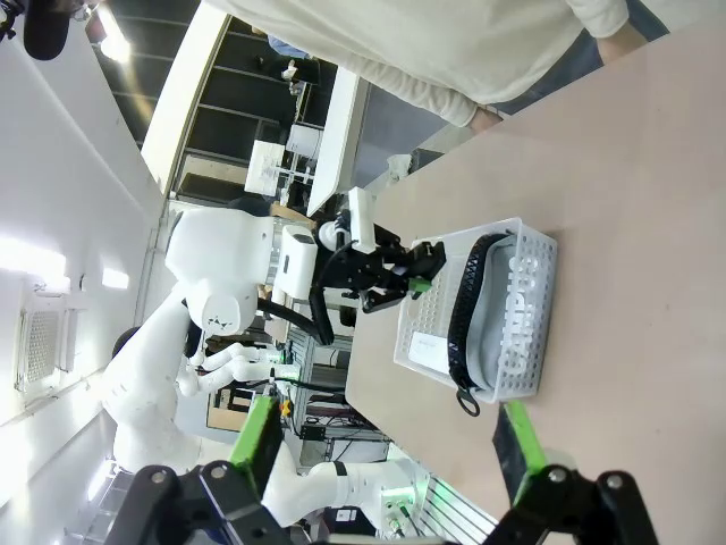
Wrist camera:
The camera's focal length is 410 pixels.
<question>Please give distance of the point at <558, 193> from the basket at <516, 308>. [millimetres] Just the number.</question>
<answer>177</answer>
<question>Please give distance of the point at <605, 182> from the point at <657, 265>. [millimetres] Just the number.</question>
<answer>129</answer>
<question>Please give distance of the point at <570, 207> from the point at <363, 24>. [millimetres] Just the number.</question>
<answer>377</answer>
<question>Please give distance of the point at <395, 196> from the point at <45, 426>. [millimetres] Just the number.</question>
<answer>4030</answer>
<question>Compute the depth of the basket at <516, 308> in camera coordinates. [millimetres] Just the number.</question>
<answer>474</answer>
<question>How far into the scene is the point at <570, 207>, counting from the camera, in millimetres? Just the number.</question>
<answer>485</answer>
